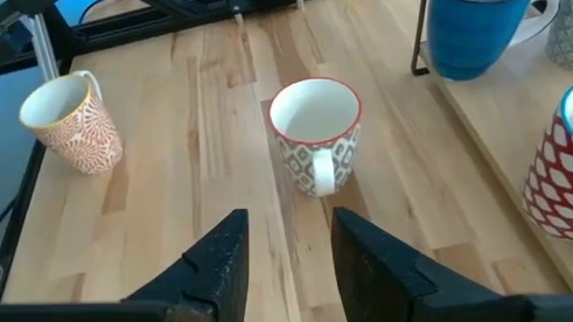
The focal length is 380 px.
Which way, right or left, should the orange-patterned mug at pixel x=78, y=118 be shifted to be centred horizontally in the image?
Answer: right
Looking at this shot, is the grey-patterned white mug at pixel x=314, y=107 on the left side of the fingertips?
Answer: no
